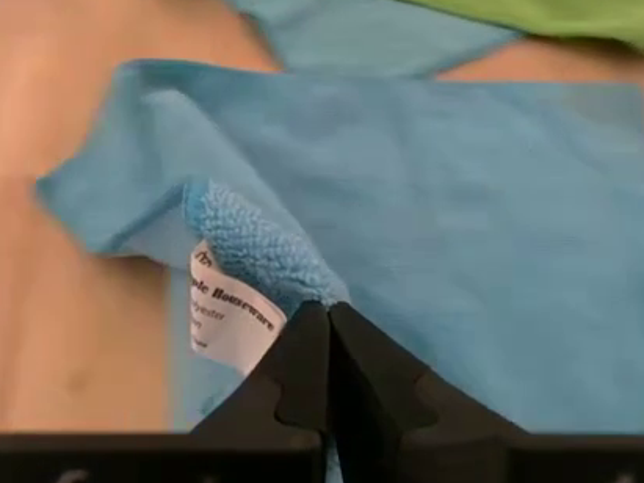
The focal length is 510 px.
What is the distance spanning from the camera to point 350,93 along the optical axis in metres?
0.299

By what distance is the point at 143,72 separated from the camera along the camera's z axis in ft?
0.963

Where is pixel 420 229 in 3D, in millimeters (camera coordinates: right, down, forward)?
(47, -6, 250)

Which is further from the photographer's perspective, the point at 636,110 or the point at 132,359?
the point at 636,110

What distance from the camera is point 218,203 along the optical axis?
125 millimetres

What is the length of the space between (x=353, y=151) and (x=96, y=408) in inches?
6.98

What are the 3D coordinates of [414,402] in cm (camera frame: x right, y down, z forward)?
(1.1, 2.0, 6.4)

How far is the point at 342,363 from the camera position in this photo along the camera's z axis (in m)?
0.083

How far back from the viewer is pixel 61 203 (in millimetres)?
260

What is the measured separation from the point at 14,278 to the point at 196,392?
114mm

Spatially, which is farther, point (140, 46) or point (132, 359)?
point (140, 46)

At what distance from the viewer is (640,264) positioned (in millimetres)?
238

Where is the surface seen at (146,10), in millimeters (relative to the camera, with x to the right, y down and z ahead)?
(-126, -166, 355)

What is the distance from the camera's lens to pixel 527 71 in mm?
310

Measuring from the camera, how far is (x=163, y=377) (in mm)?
215

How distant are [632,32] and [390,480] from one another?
333mm

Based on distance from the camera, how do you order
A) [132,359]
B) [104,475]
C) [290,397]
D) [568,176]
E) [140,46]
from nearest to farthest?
1. [104,475]
2. [290,397]
3. [132,359]
4. [568,176]
5. [140,46]

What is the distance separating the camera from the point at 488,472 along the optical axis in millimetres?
43

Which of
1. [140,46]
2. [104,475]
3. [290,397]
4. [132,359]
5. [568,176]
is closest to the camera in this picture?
[104,475]

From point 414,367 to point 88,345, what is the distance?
194mm

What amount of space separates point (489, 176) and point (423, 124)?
47 millimetres

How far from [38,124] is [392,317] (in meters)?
0.241

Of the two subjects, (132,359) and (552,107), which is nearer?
(132,359)
